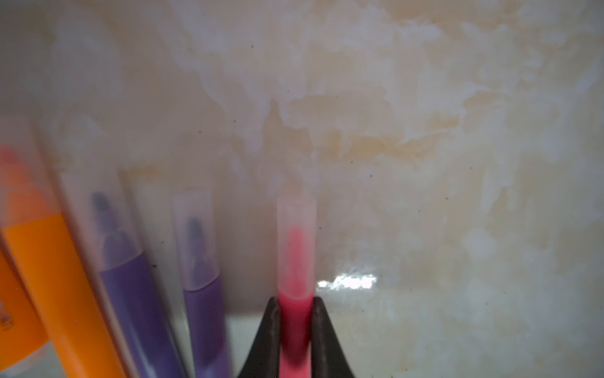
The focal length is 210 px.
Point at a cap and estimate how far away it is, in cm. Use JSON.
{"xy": [97, 202], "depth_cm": 8.7}
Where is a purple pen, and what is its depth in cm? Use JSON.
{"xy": [192, 203], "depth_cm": 9.1}
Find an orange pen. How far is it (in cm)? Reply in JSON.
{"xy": [72, 294], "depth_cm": 8.5}
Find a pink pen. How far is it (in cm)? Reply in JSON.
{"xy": [294, 312], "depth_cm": 8.0}
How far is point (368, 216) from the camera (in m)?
0.097
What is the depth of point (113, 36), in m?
0.078
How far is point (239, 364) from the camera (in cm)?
10.7
